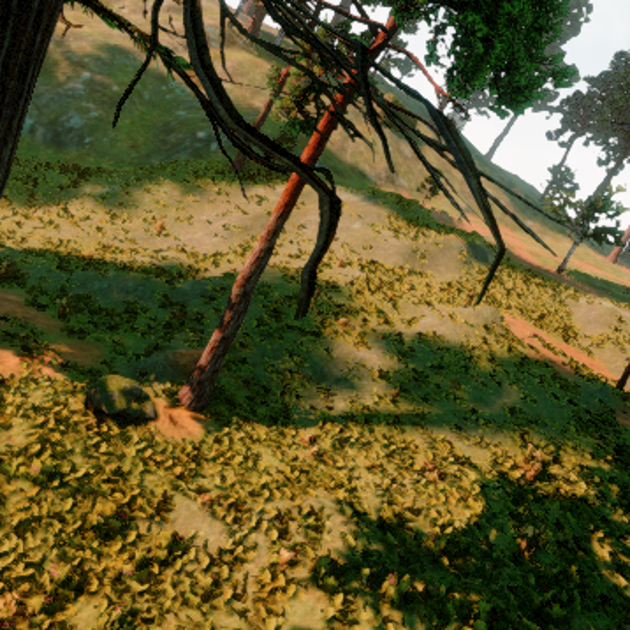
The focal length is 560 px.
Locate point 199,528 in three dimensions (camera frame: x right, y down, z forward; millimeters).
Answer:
(-2455, 4461, 13161)

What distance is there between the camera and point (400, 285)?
2642cm

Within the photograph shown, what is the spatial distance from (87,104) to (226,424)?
106 feet

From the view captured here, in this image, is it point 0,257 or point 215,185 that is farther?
point 215,185

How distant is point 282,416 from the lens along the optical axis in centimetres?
1776

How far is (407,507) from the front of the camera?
46.3 feet

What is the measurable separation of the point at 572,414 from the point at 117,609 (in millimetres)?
14997

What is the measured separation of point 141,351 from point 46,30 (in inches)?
575

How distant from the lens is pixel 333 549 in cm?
1274

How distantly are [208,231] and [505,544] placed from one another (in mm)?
21484

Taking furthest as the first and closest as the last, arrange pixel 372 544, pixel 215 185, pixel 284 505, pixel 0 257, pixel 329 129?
1. pixel 215 185
2. pixel 0 257
3. pixel 329 129
4. pixel 284 505
5. pixel 372 544

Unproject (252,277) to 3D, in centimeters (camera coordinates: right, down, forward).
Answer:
(-171, -114, 1569)

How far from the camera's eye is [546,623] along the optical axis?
38.0 feet

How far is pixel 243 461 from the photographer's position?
15.2 m

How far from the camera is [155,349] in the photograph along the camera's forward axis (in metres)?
19.2

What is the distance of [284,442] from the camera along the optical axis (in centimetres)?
1626

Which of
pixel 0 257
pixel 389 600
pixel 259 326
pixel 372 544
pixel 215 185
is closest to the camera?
pixel 389 600

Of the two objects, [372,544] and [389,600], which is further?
[372,544]

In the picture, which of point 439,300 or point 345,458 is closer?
point 345,458

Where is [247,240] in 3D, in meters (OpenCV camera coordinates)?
(-3.53, -4.06, 29.41)

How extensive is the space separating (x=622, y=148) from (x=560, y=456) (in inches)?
2495

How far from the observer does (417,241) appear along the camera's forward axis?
30171 mm

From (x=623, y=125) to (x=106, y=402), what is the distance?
73.1m
